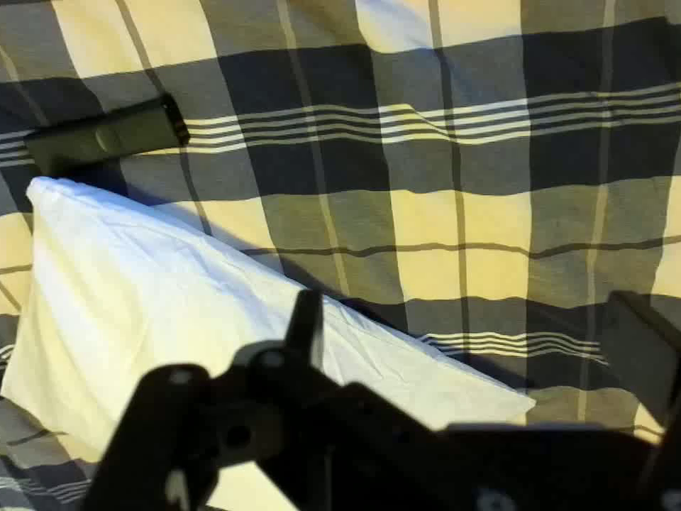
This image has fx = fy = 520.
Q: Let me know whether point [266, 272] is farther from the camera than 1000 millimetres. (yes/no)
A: no
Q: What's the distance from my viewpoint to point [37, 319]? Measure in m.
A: ~0.695 metres
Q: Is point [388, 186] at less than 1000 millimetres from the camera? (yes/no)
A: yes
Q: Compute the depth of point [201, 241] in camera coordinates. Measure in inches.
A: ~24.6 inches
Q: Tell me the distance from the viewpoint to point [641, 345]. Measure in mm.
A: ~134 millimetres
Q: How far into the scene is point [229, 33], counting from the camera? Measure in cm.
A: ~51.6 centimetres
